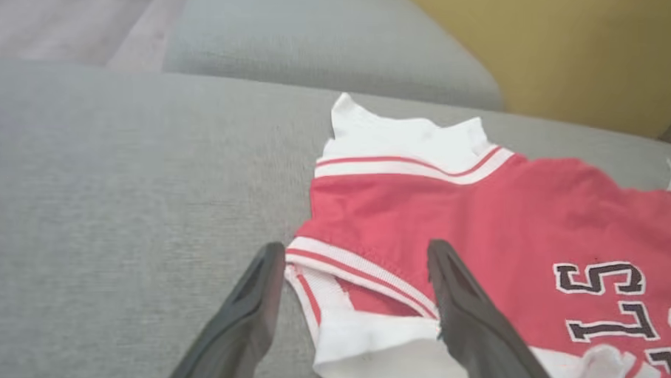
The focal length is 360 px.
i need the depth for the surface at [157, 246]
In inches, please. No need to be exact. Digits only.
7
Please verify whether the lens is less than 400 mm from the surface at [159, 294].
yes
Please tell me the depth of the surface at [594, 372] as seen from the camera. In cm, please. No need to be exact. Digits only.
14
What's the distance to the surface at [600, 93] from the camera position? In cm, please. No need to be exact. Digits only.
57
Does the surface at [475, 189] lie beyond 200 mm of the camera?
yes
